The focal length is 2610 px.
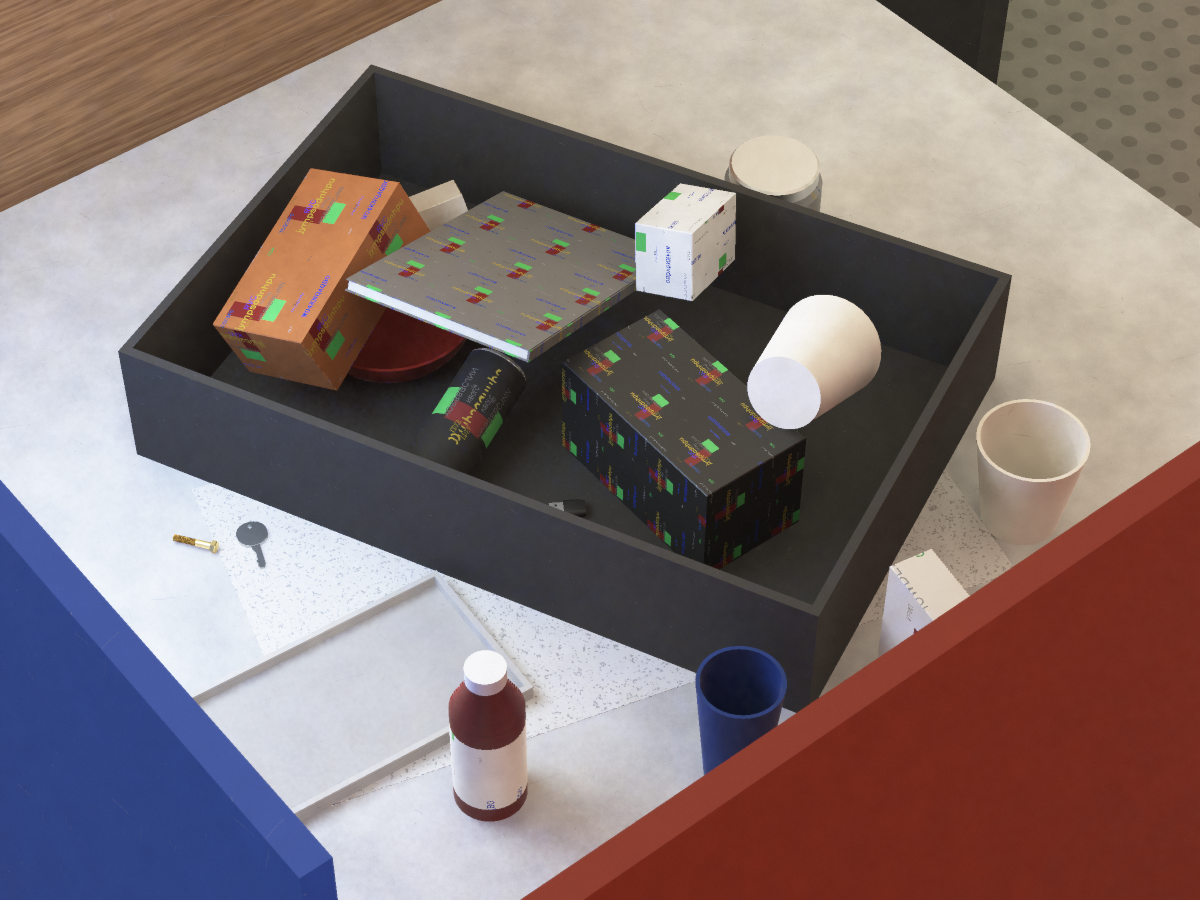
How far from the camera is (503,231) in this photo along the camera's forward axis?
2186 mm

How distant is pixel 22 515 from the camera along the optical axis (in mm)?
1448

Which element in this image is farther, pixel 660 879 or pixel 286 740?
pixel 286 740

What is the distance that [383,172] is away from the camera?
2.379 m

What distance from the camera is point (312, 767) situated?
1.929 metres

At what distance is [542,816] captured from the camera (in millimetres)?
1905

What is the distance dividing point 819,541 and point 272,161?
2.172ft

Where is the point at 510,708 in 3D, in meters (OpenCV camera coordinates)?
(-0.063, 0.181, 1.827)

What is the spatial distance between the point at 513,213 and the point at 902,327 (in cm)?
34.4

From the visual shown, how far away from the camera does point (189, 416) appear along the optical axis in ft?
6.804

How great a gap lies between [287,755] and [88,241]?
60.6 cm

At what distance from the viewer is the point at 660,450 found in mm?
2013

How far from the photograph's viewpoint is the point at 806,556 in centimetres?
207.1

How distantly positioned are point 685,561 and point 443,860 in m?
0.279

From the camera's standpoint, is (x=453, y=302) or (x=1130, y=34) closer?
(x=453, y=302)

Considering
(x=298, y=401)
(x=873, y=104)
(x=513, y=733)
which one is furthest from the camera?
(x=873, y=104)

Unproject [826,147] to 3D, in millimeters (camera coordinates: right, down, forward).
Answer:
(209, -280, 2413)
